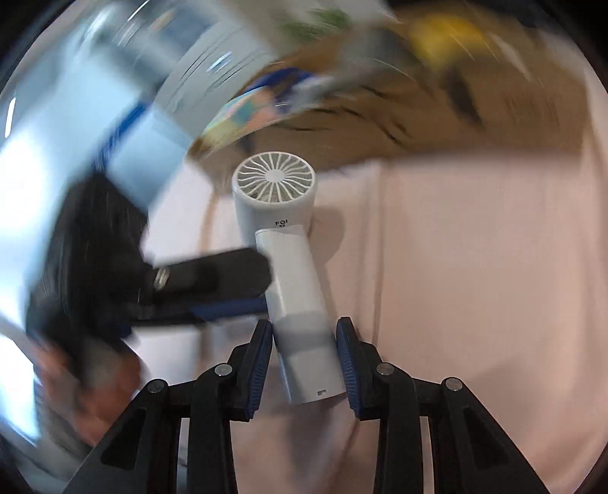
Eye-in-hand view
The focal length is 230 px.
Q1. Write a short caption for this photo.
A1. Black gripper at a white handheld fan

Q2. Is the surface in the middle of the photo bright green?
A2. No, it is a pale pink color.

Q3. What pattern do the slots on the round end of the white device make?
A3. Lines radiating from the center

Q4. Which is farther from the spot the photo was taken from, the spot at column 455, row 335 or the spot at column 480, row 157? Reply in plain English.
A4. The spot at column 480, row 157 is more distant.

Q5. camera to the pink cloth near column 475, row 285 distance pls
[cm] Reply in plain English.
A5. It's about 13.1 centimeters away.

